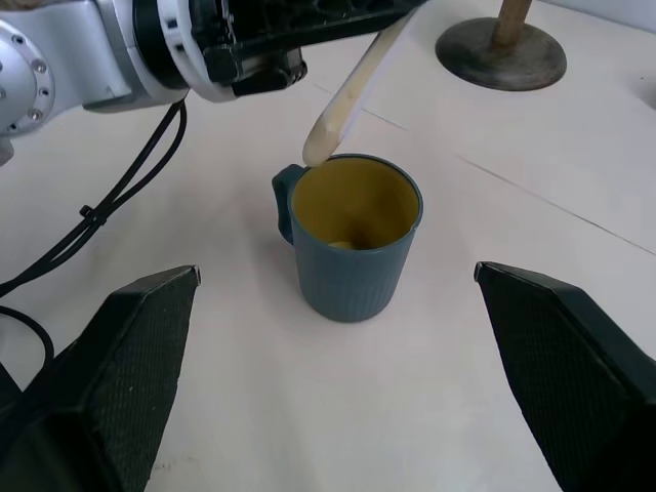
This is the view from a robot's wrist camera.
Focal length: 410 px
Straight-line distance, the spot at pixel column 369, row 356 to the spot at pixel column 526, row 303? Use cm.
21.3 cm.

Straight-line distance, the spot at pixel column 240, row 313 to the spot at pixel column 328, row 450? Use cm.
11.5 cm.

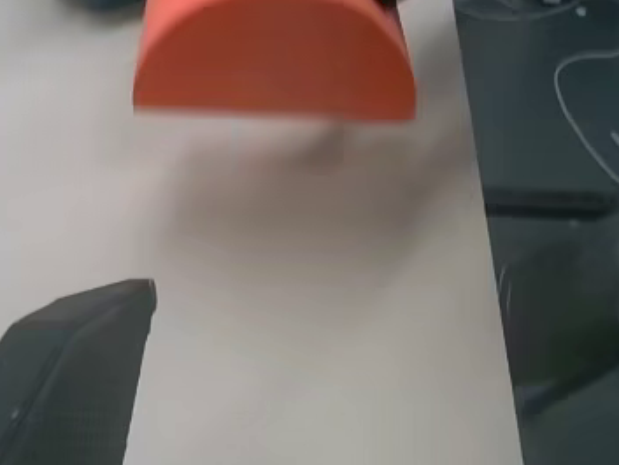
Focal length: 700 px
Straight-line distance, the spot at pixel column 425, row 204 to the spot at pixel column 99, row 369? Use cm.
23.5 cm.

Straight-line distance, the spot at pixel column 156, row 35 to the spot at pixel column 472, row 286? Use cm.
15.0 cm.

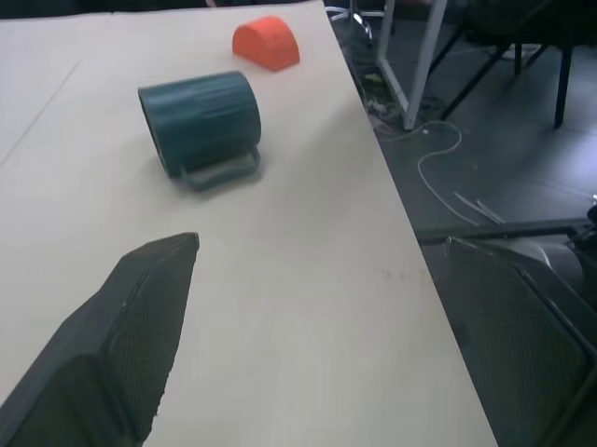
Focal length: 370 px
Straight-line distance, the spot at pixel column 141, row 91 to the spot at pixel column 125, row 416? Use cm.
31.6 cm.

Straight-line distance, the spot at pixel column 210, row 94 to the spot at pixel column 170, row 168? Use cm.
7.4 cm.

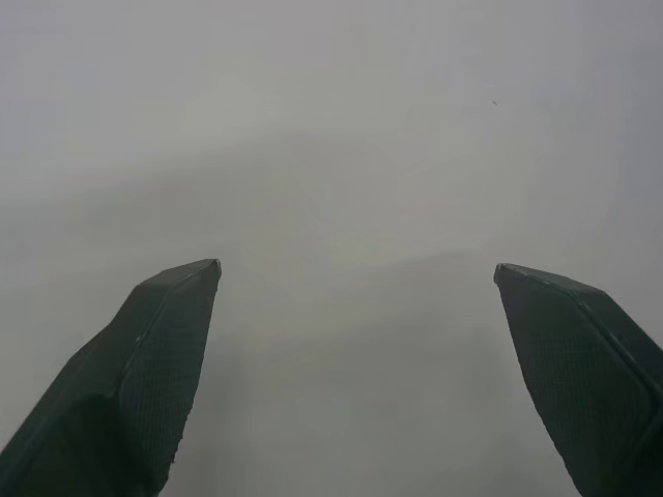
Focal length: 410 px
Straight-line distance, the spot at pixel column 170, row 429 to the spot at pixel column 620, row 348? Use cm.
7.4 cm.

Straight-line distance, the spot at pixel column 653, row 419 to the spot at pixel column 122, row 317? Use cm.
8.0 cm.

